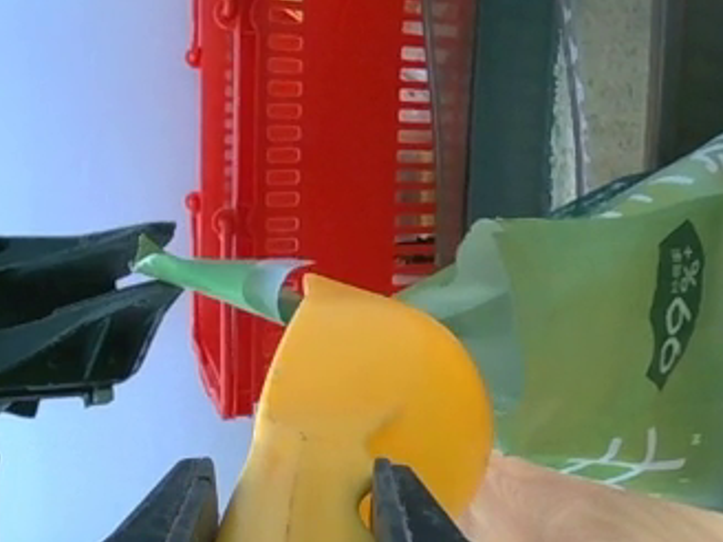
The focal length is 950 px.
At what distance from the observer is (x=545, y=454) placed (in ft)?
0.793

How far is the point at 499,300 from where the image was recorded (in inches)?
8.96

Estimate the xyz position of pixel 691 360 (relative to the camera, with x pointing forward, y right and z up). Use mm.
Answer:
(263, 89, -25)

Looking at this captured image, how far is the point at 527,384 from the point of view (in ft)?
0.754

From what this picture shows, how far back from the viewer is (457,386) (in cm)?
17.6

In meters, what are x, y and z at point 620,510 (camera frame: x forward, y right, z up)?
(0.615, 0.167, -0.156)

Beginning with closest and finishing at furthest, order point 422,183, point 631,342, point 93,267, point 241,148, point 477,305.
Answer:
1. point 477,305
2. point 631,342
3. point 93,267
4. point 241,148
5. point 422,183

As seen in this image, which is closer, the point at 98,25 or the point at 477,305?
the point at 477,305

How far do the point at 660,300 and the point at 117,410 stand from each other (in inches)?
33.29

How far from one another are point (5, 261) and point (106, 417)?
626 mm

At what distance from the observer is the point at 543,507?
725 mm

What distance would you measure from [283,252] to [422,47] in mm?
183

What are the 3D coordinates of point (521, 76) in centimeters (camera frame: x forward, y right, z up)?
(71.1, 11.4, 14.0)

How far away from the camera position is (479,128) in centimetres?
71.1

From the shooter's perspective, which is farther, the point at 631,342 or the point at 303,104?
the point at 303,104

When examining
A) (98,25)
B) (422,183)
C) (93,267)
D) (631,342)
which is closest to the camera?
(631,342)

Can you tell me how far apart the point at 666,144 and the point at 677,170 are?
205mm

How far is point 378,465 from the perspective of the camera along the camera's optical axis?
5.13 inches

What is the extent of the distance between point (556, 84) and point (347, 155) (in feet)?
0.523

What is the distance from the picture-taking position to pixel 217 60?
952 mm

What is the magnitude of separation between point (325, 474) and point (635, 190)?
0.171m

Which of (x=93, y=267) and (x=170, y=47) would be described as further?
(x=170, y=47)

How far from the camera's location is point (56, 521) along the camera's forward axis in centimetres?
101.0
